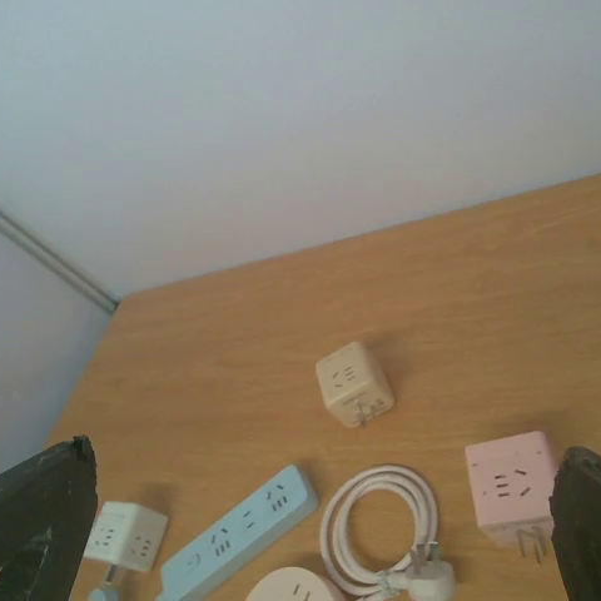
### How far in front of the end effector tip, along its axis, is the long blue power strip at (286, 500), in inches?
10.3 inches.

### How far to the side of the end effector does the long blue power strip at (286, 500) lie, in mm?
35 millimeters left.

